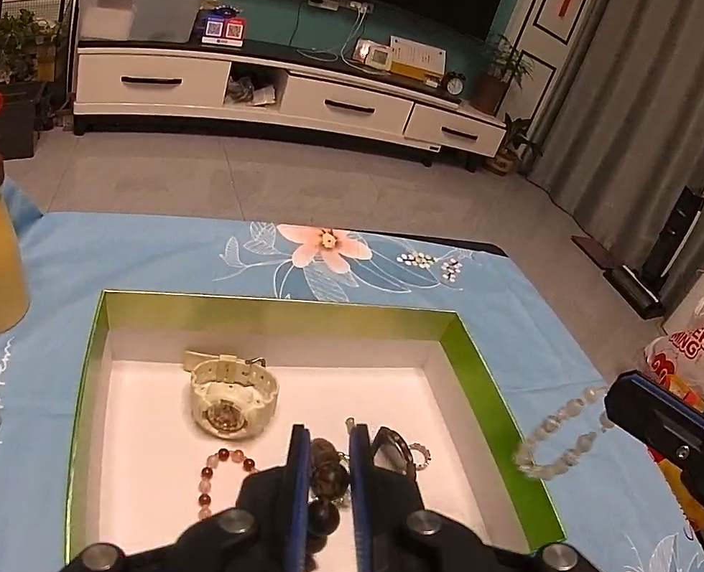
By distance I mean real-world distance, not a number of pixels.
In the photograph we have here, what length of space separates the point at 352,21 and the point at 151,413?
2070 millimetres

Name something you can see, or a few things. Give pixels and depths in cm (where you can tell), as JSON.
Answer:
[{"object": "cream watch", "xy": [231, 400], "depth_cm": 26.7}, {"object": "pale green bead bracelet", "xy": [555, 437]}, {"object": "green-walled box", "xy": [498, 400], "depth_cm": 30.1}, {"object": "red-and-pink bead bracelet", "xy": [211, 479]}, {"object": "plastic bag", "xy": [695, 351], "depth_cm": 91.7}]

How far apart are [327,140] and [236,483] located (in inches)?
74.21

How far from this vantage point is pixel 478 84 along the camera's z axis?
7.249ft

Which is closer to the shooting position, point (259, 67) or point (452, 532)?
point (452, 532)

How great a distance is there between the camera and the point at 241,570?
0.211ft

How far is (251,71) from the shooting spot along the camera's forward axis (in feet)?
5.550

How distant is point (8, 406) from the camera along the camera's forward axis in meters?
0.238

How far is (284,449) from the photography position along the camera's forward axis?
11.67 inches

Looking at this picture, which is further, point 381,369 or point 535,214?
point 535,214

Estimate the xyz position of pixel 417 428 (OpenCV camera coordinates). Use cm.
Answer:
(5.4, 11.6, 34.7)

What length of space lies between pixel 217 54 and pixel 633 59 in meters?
2.215

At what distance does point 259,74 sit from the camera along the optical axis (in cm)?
171.5

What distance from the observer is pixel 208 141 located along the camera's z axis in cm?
170.0

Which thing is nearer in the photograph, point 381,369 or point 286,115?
point 381,369

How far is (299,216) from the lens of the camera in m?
1.471

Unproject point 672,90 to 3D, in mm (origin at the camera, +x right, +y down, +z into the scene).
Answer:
(1727, -1090, 1739)

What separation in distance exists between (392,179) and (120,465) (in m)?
1.835
